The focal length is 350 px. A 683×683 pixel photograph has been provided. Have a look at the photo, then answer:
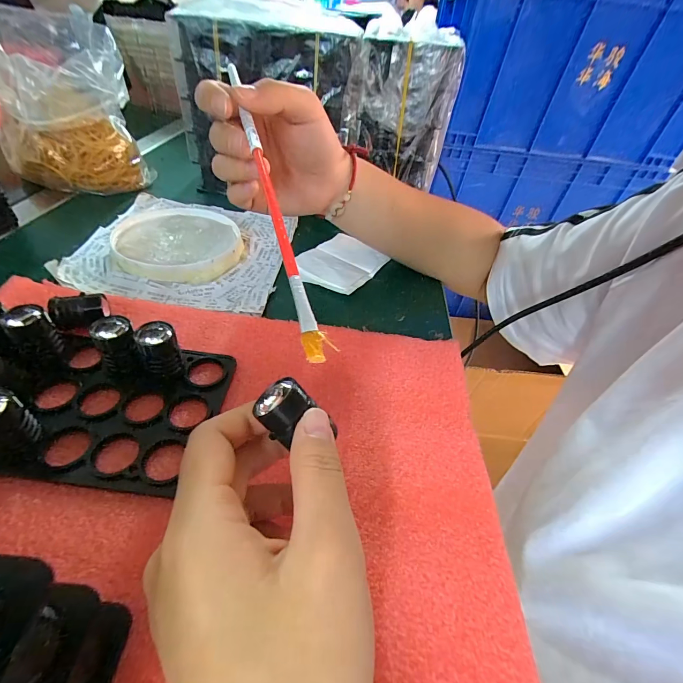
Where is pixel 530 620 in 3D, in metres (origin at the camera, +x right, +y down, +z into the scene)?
(0.114, 0.170, 0.210)

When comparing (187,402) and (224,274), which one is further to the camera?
(224,274)

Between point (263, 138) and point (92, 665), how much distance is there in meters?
0.307

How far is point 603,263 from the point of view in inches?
9.95

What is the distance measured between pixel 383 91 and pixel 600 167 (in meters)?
0.668

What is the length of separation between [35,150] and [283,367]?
394 millimetres

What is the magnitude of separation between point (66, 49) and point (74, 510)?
512 mm

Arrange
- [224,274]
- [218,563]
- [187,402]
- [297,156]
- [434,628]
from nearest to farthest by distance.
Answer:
[218,563] < [434,628] < [187,402] < [297,156] < [224,274]

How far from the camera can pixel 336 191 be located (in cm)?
29.0

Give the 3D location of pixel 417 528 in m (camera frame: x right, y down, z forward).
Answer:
(0.038, 0.096, 0.176)

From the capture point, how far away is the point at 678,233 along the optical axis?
0.695 feet

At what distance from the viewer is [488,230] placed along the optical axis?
361 millimetres

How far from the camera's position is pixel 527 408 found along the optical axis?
2.242 feet

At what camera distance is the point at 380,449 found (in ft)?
0.679

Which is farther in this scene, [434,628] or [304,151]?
[304,151]

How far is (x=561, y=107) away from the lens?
73.3 cm

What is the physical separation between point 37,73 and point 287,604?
49.2cm

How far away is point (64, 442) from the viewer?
0.597 feet

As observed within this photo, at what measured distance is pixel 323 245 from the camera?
1.264 ft

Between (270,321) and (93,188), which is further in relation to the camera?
(93,188)

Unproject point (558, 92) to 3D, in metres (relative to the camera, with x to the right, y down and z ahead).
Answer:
(0.416, -0.478, 0.716)

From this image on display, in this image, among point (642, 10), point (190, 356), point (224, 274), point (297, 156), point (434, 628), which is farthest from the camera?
point (642, 10)

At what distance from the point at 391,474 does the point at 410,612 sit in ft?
0.206
